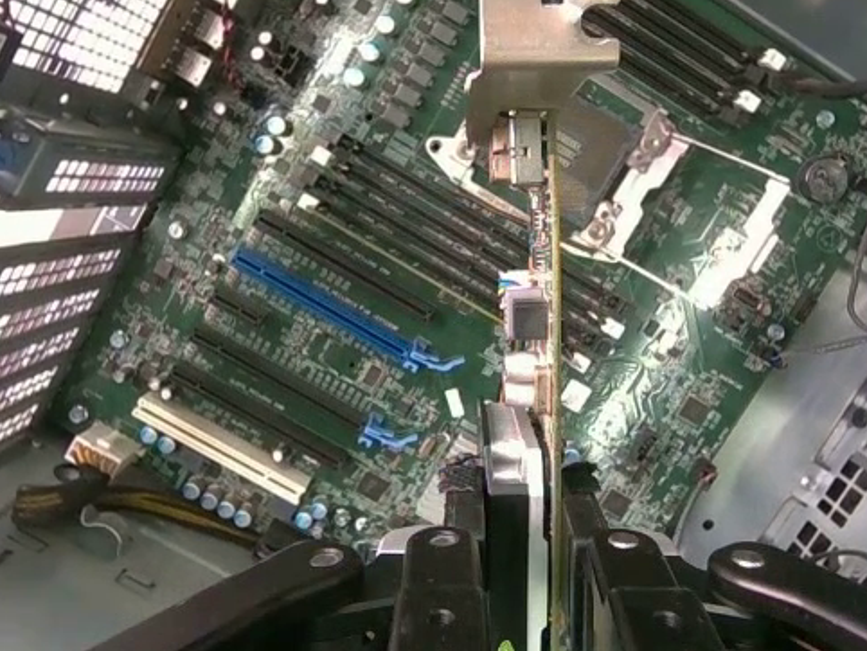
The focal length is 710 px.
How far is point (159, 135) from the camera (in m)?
0.304
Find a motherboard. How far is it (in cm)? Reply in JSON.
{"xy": [294, 356], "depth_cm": 33.0}
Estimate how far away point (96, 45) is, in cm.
24.8
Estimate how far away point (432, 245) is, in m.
0.323
